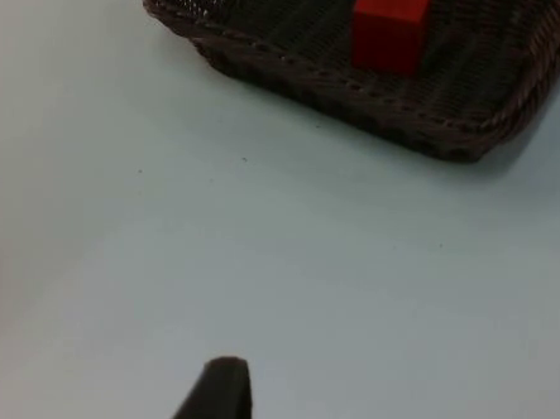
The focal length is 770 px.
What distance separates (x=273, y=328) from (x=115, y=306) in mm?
96

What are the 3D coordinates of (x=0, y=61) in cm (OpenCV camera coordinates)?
(-22.0, -11.7, 61.2)

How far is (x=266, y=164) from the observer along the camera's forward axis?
529 millimetres

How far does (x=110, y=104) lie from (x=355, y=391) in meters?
0.290

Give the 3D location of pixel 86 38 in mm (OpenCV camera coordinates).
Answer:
(-157, -139, 627)

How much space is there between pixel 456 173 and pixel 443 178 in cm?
1.1

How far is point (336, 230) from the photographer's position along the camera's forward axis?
1.608 ft

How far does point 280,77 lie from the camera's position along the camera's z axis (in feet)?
1.765

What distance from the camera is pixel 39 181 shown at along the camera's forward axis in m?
0.527

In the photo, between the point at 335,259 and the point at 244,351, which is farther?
the point at 335,259

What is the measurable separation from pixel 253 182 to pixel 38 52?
227mm

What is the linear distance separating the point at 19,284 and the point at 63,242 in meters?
0.038

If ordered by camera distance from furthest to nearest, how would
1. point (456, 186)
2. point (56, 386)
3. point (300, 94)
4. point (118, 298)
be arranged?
1. point (300, 94)
2. point (456, 186)
3. point (118, 298)
4. point (56, 386)

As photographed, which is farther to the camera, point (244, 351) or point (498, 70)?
point (498, 70)

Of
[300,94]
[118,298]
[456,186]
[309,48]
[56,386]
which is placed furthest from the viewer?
[309,48]

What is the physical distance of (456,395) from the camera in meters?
0.415

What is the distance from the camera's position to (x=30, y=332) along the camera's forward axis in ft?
1.479

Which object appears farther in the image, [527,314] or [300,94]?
[300,94]

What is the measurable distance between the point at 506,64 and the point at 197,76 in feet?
0.758

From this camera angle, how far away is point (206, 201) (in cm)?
51.1

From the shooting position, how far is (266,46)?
0.512 metres

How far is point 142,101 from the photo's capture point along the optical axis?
575 mm

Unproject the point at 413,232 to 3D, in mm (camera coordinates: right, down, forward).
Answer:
(85, 15, 486)
